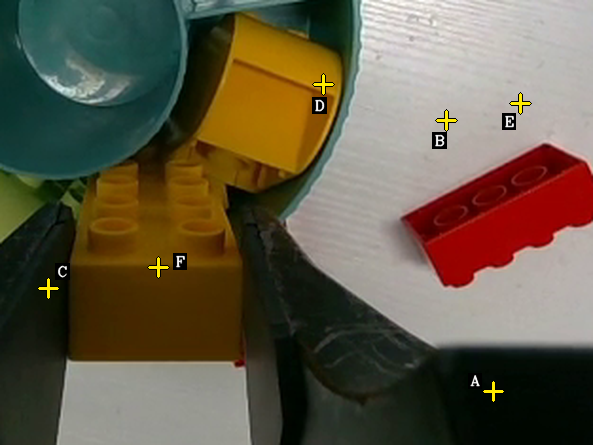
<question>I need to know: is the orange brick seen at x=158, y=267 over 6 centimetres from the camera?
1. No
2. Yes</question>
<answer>2.</answer>
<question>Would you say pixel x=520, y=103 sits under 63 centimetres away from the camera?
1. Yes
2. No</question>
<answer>1.</answer>
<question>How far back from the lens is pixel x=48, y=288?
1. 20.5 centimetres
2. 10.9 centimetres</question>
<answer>2.</answer>
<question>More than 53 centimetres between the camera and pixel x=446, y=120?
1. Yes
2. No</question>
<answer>2.</answer>
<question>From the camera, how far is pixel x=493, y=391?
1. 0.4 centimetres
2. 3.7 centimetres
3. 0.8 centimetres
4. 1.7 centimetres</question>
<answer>2.</answer>
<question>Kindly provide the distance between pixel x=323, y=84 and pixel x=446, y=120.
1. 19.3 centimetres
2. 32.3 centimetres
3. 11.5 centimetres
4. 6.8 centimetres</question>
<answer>3.</answer>
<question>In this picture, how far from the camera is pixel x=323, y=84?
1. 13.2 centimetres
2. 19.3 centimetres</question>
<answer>2.</answer>
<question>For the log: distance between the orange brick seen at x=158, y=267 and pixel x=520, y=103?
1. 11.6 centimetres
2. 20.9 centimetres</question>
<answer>2.</answer>
